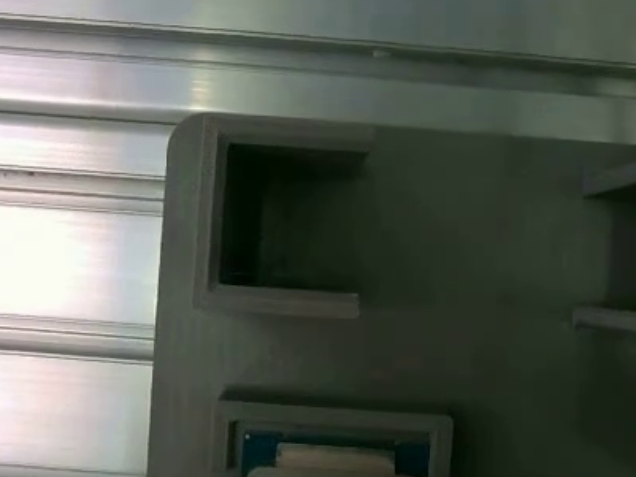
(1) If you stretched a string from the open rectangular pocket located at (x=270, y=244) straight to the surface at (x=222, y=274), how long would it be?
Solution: 1.3 inches
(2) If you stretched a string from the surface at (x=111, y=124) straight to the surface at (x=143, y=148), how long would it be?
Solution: 0.4 inches
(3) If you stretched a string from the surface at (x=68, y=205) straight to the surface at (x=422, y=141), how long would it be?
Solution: 3.7 inches
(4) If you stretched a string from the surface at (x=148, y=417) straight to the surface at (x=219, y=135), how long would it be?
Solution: 3.3 inches
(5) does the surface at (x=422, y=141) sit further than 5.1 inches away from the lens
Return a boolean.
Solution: true
